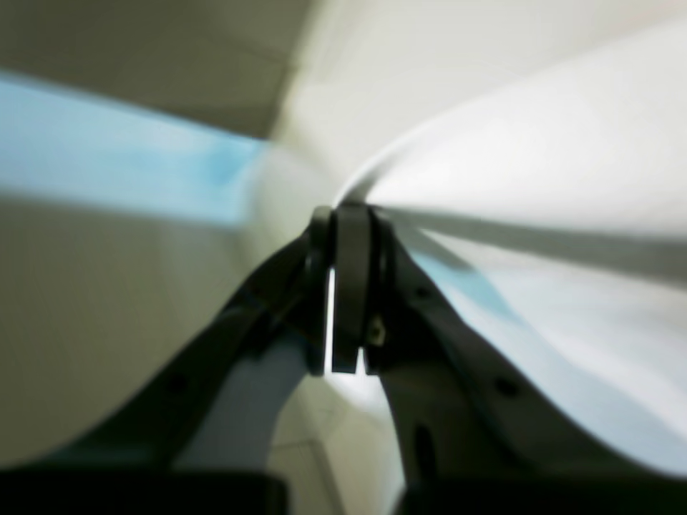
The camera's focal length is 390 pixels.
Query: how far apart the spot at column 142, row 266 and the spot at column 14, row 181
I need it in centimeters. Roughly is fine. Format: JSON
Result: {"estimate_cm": 17}
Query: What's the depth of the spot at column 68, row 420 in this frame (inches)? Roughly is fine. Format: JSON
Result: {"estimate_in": 11}
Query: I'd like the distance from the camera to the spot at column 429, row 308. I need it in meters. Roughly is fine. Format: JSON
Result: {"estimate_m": 0.08}
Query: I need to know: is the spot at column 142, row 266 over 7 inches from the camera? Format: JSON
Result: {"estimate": true}
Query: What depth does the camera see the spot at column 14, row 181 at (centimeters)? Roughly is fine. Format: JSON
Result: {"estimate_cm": 42}
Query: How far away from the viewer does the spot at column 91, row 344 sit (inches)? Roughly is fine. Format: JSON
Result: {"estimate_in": 13}
